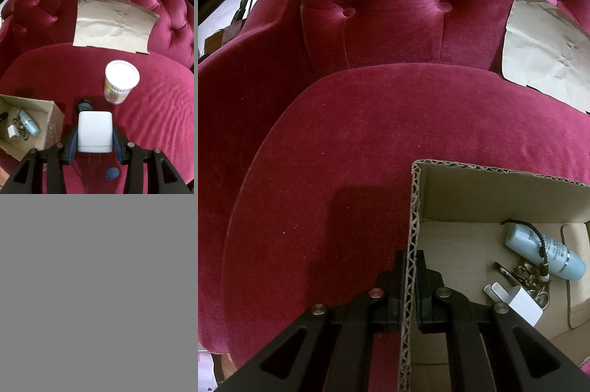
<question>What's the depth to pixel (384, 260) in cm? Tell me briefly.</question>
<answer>It's roughly 13 centimetres from the lens.</answer>
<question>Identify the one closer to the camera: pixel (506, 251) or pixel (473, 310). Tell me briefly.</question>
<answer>That's pixel (473, 310).</answer>
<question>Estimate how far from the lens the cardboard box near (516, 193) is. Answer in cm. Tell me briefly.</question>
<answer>It's roughly 9 centimetres from the lens.</answer>
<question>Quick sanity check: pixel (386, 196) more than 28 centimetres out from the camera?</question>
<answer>no</answer>
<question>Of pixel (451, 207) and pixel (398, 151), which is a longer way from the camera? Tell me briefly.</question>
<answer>Pixel (398, 151) is deeper.</answer>
